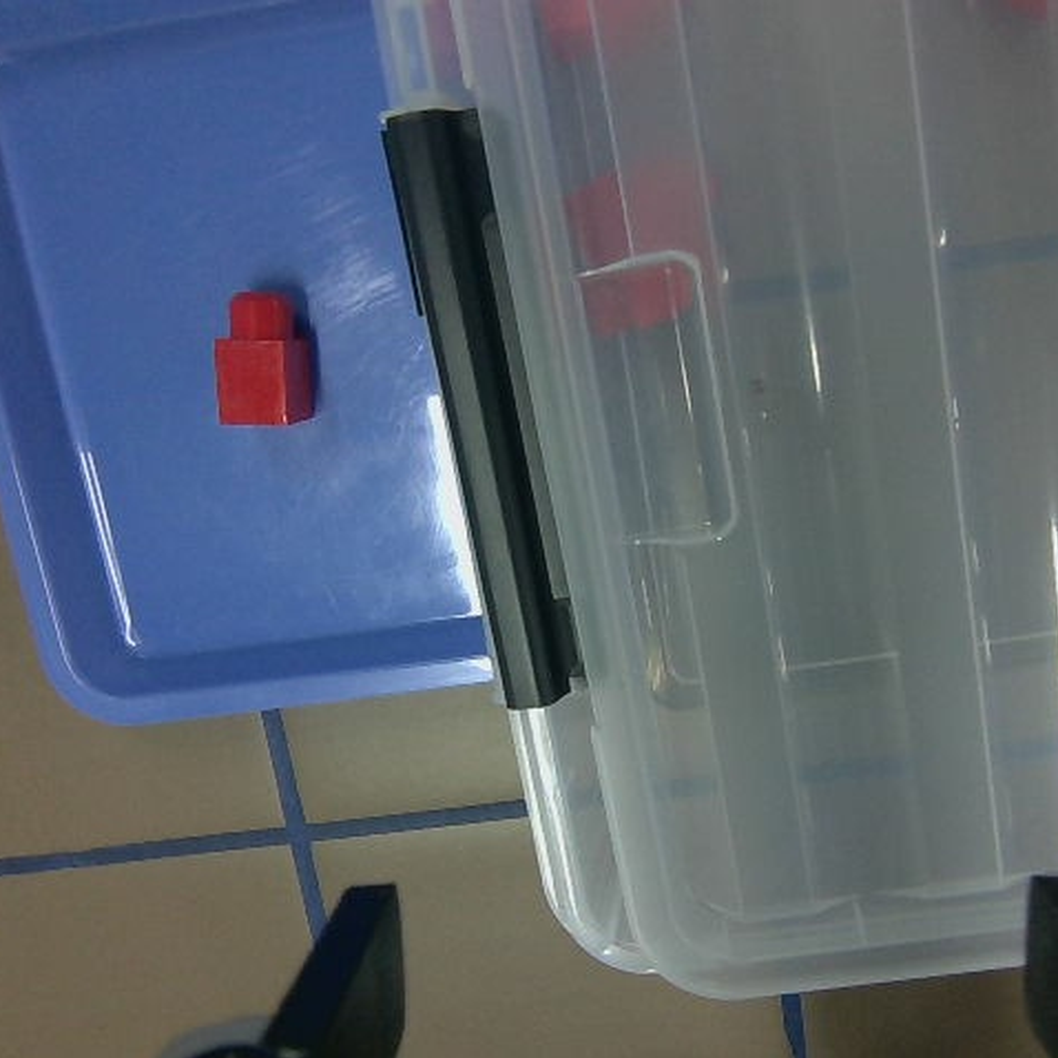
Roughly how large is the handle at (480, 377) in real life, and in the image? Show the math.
True size ≈ 17.3 cm
Endpoints: (427, 112), (546, 704)
Size in pixels = √((546 − 427)² + (704 − 112)²) = 604 px
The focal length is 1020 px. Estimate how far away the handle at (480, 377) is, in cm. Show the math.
Distance = focal length × true size ÷ size in pixels = 1020 × 17.3 ÷ 604 = 29.2 cm
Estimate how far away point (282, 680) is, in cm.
48.3
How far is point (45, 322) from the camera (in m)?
0.471
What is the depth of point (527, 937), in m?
0.533
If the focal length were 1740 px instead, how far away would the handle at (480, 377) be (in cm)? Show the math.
Distance = focal length × true size ÷ size in pixels = 1740 × 17.3 ÷ 604 = 49.8 cm
